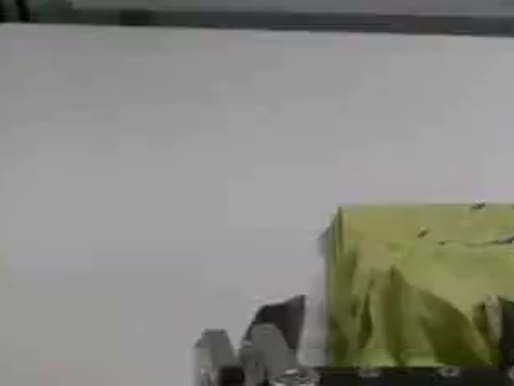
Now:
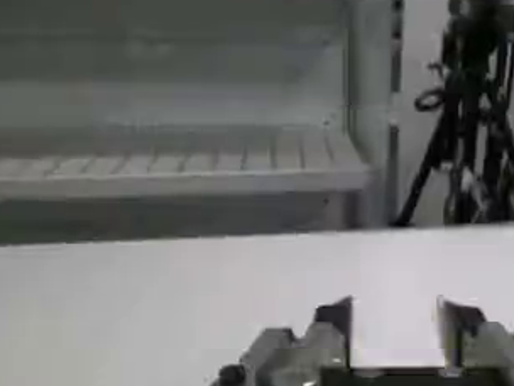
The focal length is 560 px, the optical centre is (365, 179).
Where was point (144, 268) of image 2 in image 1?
[433, 56]
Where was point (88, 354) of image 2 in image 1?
[433, 121]
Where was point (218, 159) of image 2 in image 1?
out of view
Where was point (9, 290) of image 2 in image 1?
[315, 65]
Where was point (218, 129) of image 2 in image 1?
out of view
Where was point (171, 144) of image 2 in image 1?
out of view
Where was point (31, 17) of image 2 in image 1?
out of view
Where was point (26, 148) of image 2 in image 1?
out of view
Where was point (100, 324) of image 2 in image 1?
[425, 98]
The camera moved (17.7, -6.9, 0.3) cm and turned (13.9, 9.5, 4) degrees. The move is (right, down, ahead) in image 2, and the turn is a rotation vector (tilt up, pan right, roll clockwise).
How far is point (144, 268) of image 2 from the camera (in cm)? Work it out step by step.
In image 1: (433, 56)
Lens distortion: small
Without the rotation = (433, 56) rotated by (-13.9, -9.5, -4) degrees = (335, 193)
Disparity in x = 335 − 144 = 191 px
Pixels from centre = 335 − 365 = -30 px
Depth = (focal length × move right − pixels from centre × move ahead) ÷ disparity = (560 × 17.7 − (-30) × 0.3) ÷ 191 = (9912 − (-9)) ÷ 191 = 9921 ÷ 191 = 51.9 cm
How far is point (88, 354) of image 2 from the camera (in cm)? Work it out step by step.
In image 1: (433, 121)
Lens distortion: small
Without the rotation = (433, 121) rotated by (-13.9, -9.5, -4) degrees = (340, 256)
Disparity in x = 340 − 88 = 252 px
Pixels from centre = 340 − 365 = -25 px
Depth = (focal length × move right − pixels from centre × move ahead) ÷ disparity = (560 × 17.7 − (-25) × 0.3) ÷ 252 = (9912 − (-7.5)) ÷ 252 = 9919.5 ÷ 252 = 39.4 cm
